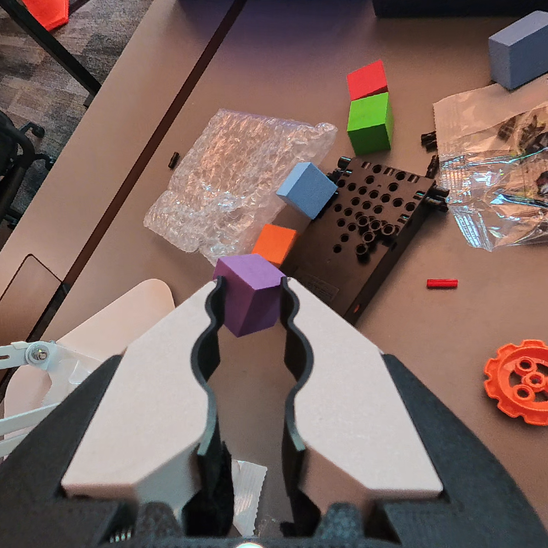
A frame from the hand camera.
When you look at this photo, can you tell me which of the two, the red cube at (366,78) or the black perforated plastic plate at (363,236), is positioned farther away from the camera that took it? The red cube
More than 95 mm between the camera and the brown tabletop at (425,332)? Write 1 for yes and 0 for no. 1
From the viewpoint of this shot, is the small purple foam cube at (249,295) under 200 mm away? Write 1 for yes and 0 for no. 1
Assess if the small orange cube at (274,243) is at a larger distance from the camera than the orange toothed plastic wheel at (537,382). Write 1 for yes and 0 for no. 1
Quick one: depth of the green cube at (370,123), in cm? 25.5 cm
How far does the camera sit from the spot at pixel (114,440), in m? 0.066 m
